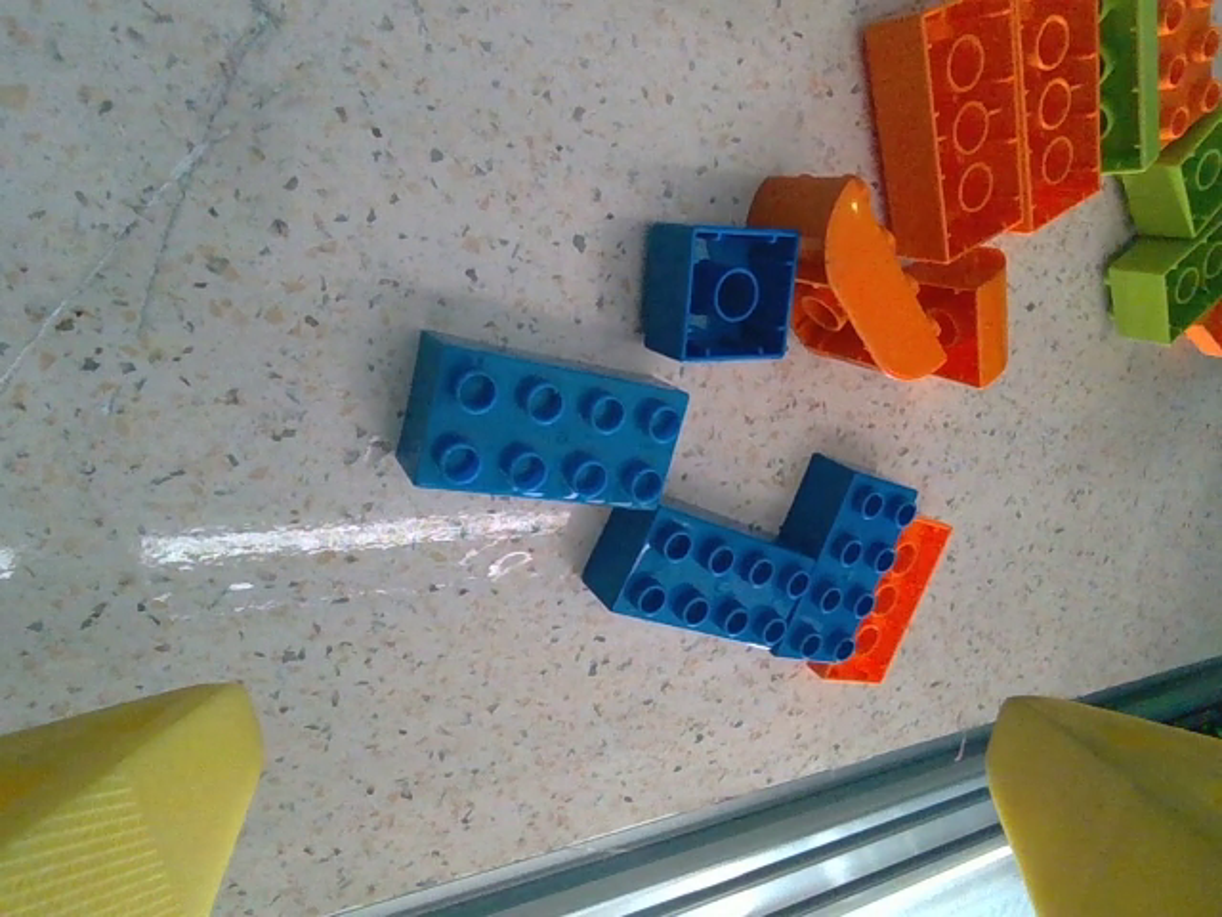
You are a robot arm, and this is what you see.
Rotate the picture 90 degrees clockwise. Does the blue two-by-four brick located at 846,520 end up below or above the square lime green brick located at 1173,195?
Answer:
above
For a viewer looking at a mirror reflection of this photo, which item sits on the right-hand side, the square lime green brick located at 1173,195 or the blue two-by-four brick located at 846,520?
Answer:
the blue two-by-four brick
